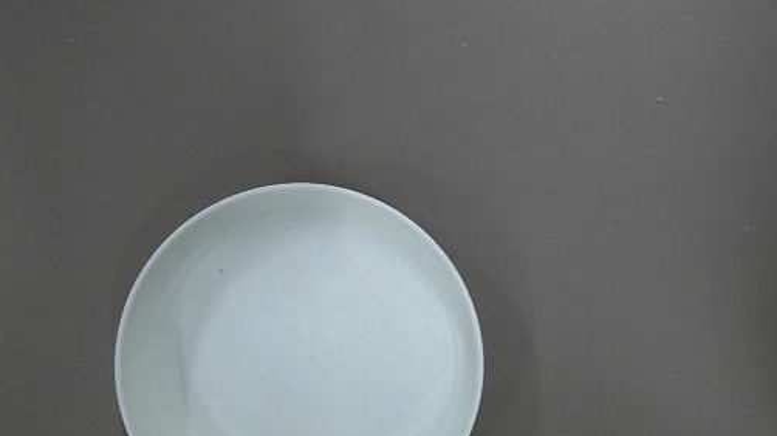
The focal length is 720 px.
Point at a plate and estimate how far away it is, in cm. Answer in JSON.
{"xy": [299, 347], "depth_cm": 41.1}
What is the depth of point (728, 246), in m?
0.423
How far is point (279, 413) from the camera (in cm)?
41.1
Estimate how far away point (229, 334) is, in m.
0.410
